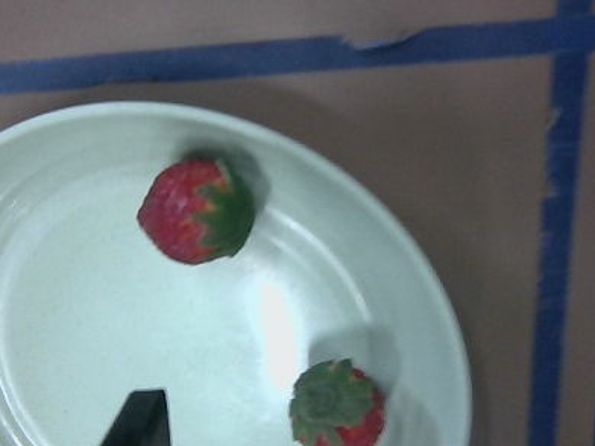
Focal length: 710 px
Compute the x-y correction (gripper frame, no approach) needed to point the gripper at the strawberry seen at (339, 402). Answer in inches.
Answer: Left 0.4 inches; down 1.0 inches.
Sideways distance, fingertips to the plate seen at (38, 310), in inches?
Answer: Left 4.5 inches.
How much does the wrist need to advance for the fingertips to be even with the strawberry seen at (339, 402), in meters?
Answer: Approximately 0.059 meters.
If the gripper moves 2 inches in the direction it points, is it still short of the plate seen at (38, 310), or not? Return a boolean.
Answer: True
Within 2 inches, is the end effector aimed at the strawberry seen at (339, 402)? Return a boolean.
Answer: True
